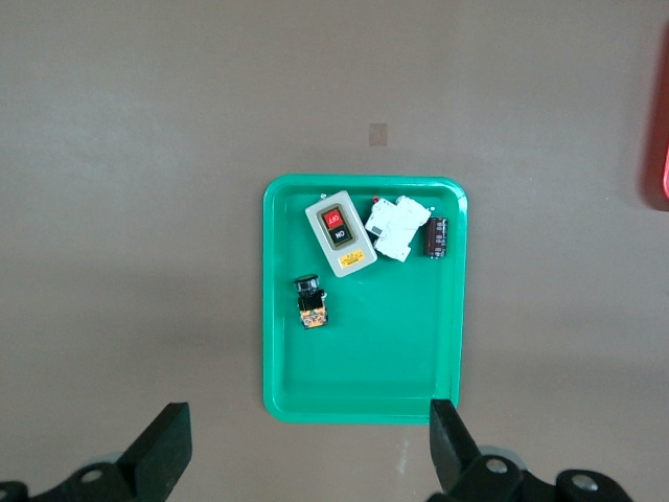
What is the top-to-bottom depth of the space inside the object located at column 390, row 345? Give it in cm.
2.9 cm
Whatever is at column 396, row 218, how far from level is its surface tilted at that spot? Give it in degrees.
1°
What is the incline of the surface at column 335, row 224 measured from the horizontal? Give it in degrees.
2°
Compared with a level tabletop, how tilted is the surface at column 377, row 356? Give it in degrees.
0°
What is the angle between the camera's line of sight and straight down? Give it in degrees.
5°
